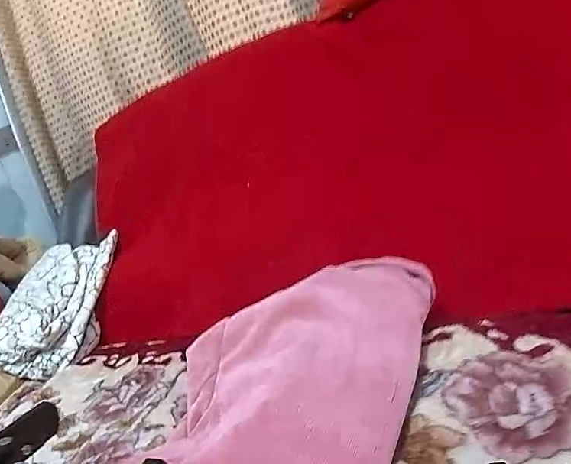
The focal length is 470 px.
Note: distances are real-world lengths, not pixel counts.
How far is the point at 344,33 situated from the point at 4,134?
115.6 centimetres

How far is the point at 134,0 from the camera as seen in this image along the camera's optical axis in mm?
1111

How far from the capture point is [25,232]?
4.464ft

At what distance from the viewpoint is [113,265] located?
3.138 feet

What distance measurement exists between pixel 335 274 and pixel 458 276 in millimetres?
176

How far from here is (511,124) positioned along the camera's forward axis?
1.799 ft

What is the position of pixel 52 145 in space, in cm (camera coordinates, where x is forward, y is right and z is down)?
(141.5, -76.8, -32.0)

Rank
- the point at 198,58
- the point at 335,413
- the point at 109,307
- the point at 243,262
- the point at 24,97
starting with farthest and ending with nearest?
the point at 24,97, the point at 198,58, the point at 109,307, the point at 243,262, the point at 335,413

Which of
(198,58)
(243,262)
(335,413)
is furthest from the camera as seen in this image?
(198,58)

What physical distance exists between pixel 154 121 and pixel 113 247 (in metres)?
0.28

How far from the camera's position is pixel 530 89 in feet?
1.77

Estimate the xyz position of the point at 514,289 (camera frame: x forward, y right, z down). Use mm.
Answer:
(501, 266, 58)

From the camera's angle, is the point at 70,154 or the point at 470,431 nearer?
the point at 470,431

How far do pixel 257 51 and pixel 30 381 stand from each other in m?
0.79

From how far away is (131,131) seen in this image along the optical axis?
102.5cm

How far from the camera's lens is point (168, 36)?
1119mm

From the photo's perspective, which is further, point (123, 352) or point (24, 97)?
point (24, 97)

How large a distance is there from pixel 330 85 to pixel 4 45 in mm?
1236

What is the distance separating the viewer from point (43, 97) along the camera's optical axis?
133.8 cm

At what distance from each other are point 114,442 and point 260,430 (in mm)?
294

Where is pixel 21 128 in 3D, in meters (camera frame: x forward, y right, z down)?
(1.362, -0.868, -0.387)

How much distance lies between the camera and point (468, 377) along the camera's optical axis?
36.5 cm

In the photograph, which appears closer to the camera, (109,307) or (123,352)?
(123,352)
